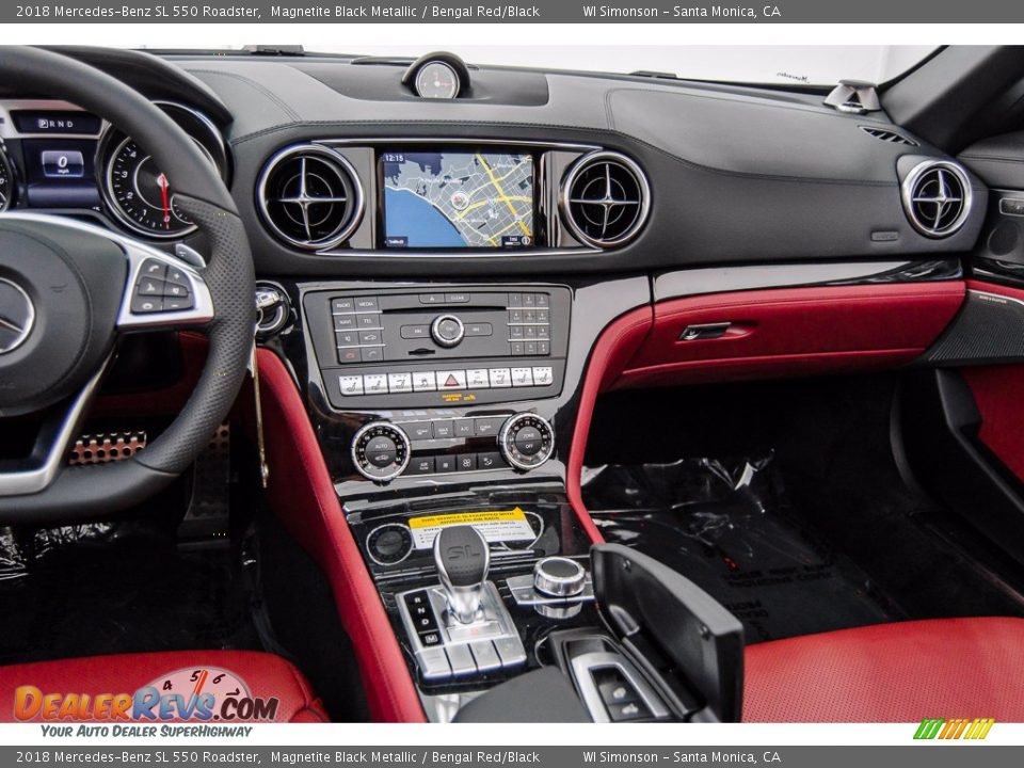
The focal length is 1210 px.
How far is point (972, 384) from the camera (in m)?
1.40
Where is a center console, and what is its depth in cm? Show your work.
Location: (483, 493)
Edge pixels: (371, 282), (598, 720)
Size in pixels = √((598 - 371)² + (720 - 282)²) = 493 px
True size ≈ 44.7 cm
Distance = focal length · true size / size in pixels = 1210 · 44.7 / 493 = 109.7 cm
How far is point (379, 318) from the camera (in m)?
1.13
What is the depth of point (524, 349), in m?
1.16
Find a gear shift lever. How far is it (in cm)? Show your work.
Location: (462, 570)
Edge pixels: (459, 526), (466, 623)
Size in pixels = √((466 - 459)² + (623 - 526)²) = 97 px
True size ≈ 7.6 cm
Distance = focal length · true size / size in pixels = 1210 · 7.6 / 97 = 94.8 cm
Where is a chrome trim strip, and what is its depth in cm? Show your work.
Location: (799, 276)
Edge pixels: (654, 285), (959, 268)
Size in pixels = √((959 - 654)² + (285 - 268)²) = 305 px
True size ≈ 32.1 cm
Distance = focal length · true size / size in pixels = 1210 · 32.1 / 305 = 127.3 cm
